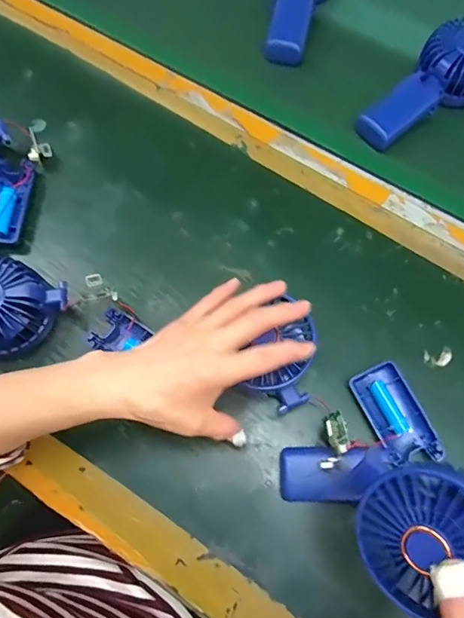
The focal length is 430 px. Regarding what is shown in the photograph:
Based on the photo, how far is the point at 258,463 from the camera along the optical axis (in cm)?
36.3

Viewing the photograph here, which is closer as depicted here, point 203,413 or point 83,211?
point 203,413

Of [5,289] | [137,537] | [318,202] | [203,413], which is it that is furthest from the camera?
[318,202]

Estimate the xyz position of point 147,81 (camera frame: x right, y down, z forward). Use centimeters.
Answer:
(-9.4, -25.4, 51.8)

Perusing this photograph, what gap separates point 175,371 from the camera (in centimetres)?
29.7

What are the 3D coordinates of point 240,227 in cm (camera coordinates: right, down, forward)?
(0.9, -8.0, 44.6)

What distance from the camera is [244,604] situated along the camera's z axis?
0.32 meters

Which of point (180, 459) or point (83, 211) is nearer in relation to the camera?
point (180, 459)

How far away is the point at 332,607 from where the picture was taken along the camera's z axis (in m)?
0.33

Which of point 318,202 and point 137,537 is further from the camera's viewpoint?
point 318,202

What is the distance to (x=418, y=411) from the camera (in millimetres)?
359

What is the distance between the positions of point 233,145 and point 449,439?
36.6cm

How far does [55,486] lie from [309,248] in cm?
32.0

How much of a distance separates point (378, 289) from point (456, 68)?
26.3 cm

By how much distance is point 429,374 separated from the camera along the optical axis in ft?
1.26

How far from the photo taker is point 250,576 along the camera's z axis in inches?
12.97

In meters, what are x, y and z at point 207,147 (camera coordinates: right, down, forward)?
(-0.025, -0.171, 0.482)

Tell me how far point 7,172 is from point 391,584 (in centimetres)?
50.4

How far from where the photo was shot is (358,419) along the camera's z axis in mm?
365

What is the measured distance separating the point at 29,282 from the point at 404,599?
1.222 ft

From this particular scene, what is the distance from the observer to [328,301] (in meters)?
0.42

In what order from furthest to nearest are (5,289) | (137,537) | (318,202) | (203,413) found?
(318,202) > (5,289) > (137,537) > (203,413)

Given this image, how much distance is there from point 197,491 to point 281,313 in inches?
6.66
